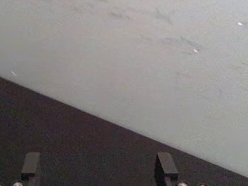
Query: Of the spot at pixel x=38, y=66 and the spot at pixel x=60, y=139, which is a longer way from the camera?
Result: The spot at pixel x=38, y=66.
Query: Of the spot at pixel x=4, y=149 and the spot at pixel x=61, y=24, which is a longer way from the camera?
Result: The spot at pixel x=61, y=24.
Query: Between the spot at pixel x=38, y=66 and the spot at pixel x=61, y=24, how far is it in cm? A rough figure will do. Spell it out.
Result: Eight centimetres.
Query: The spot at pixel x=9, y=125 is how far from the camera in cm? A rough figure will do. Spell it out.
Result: Thirty-eight centimetres.
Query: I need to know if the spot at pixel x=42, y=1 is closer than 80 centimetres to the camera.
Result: Yes.
